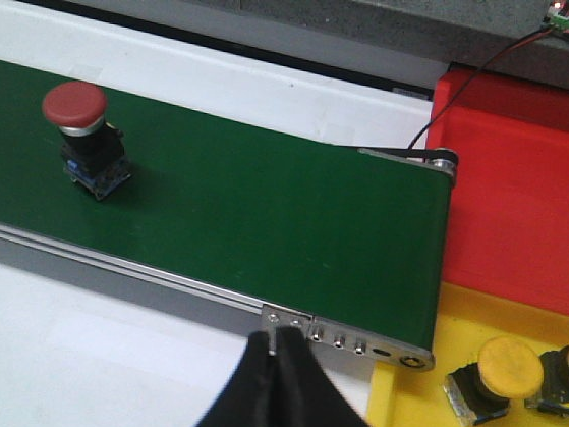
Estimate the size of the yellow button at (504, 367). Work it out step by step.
Physical size ≈ 3.7 cm
Opposite edges: (478, 367), (542, 367)
Apparent size = 542 − 478 = 64 px
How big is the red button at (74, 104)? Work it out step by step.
Physical size ≈ 3.7 cm
Opposite edges: (42, 101), (105, 107)
Apparent size = √((105 − 42)² + (107 − 101)²) = 63 px
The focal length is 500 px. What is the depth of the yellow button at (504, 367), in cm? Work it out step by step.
Depth = focal length × physical size / apparent size = 500 × 3.7 / 64 = 28.9 cm
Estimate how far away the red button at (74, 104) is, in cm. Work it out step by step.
Depth = focal length × physical size / apparent size = 500 × 3.7 / 63 = 29.4 cm
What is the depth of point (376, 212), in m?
0.368
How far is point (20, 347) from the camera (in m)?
0.370
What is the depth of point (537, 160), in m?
0.497
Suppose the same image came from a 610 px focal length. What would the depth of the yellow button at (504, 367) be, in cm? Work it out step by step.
Depth = focal length × physical size / apparent size = 610 × 3.7 / 64 = 35.3 cm
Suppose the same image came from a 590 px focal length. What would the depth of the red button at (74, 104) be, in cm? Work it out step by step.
Depth = focal length × physical size / apparent size = 590 × 3.7 / 63 = 34.7 cm
